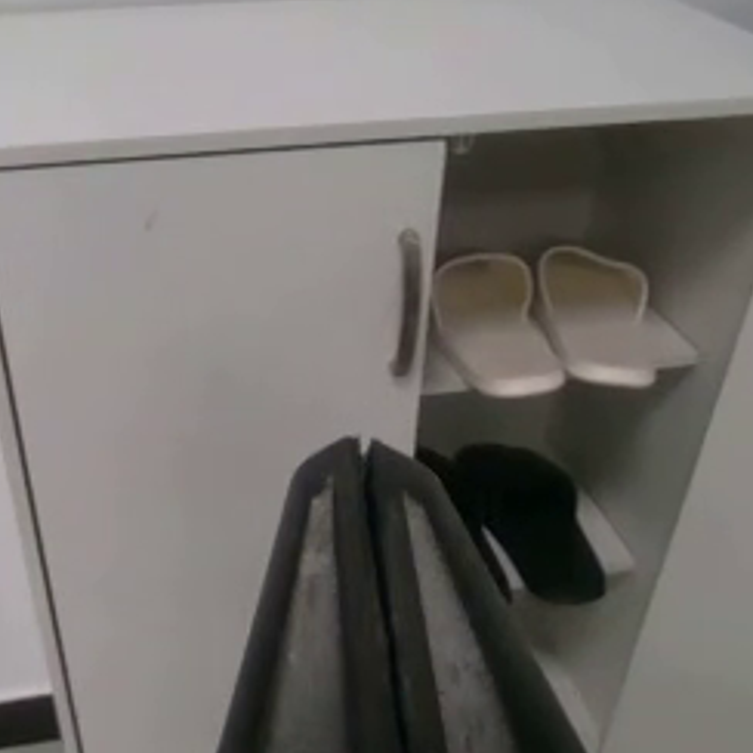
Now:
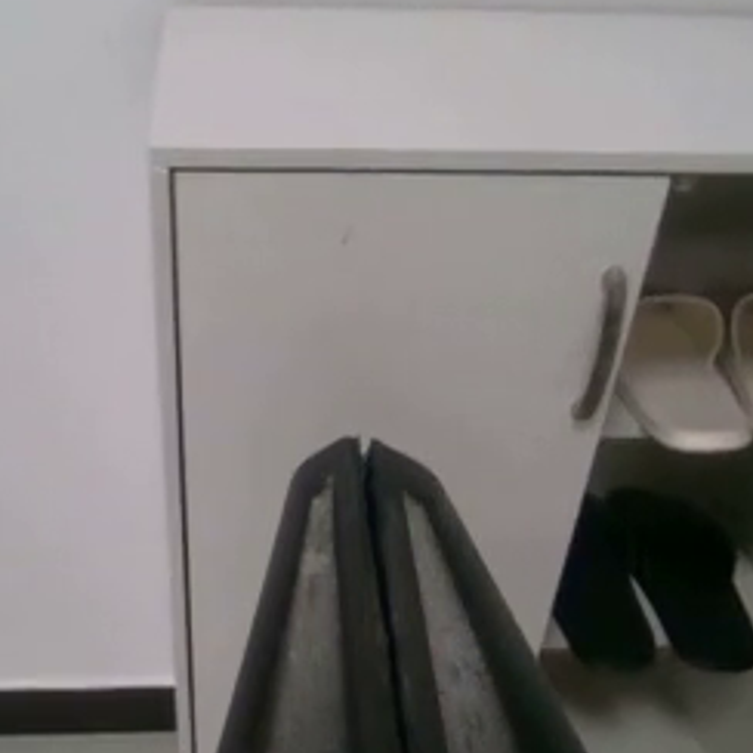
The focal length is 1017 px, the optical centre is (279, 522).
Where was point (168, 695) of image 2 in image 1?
[47, 704]
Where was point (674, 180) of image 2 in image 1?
[450, 142]
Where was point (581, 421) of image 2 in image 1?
[399, 378]
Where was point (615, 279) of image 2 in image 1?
[410, 240]
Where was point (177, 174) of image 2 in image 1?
out of view
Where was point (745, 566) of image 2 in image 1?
[586, 503]
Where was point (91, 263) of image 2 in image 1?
out of view
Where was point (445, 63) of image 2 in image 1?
[235, 51]
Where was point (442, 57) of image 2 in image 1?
[232, 45]
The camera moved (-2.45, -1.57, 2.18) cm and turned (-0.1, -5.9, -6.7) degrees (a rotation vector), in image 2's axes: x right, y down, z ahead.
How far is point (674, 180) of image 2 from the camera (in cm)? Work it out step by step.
Same point in image 1: (450, 142)
Lens distortion: small
Without the rotation = (450, 142) rotated by (0.1, 5.9, 6.7) degrees = (605, 160)
Disparity in x = 605 - 674 = -69 px
Pixels from centre = 605 - 279 = 326 px
Depth = (focal length * move right - pixels from centre * move ahead) / disparity = (1017 * (-2.45) - 326 * 2.18) / (-69) = (-2491.65 - 710.68) / (-69) = -3202.33 / (-69) = 46.4 cm
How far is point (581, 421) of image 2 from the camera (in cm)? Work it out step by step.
Same point in image 1: (399, 378)
Lens distortion: small
Without the rotation = (399, 378) rotated by (0.1, 5.9, 6.7) degrees = (523, 395)
Disparity in x = 523 - 581 = -58 px
Pixels from centre = 523 - 279 = 244 px
Depth = (focal length * move right - pixels from centre * move ahead) / disparity = (1017 * (-2.45) - 244 * 2.18) / (-58) = (-2491.65 - 531.92) / (-58) = -3023.57 / (-58) = 52.1 cm
